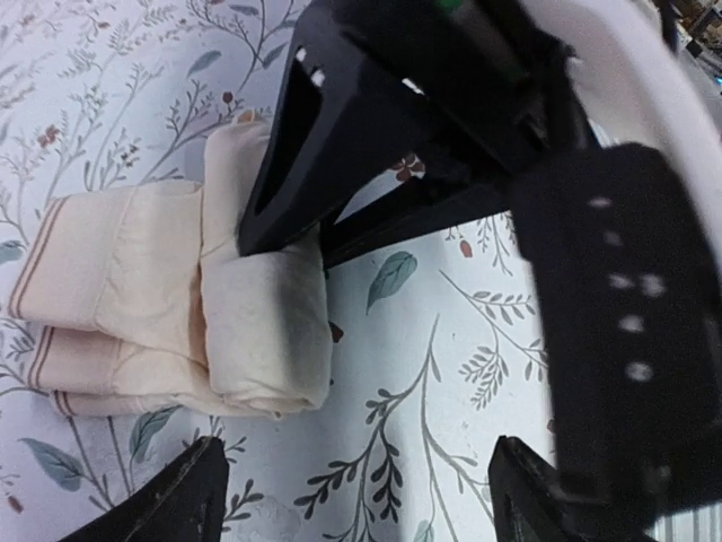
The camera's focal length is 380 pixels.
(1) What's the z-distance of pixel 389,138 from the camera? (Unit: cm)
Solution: 7.5 cm
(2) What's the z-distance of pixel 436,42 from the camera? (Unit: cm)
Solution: 6.0 cm
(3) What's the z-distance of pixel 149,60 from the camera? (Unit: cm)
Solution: 17.6 cm
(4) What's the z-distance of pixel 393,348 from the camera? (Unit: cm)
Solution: 14.1 cm
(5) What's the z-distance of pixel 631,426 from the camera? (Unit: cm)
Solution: 3.1 cm
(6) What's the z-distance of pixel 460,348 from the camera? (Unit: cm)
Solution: 14.5 cm
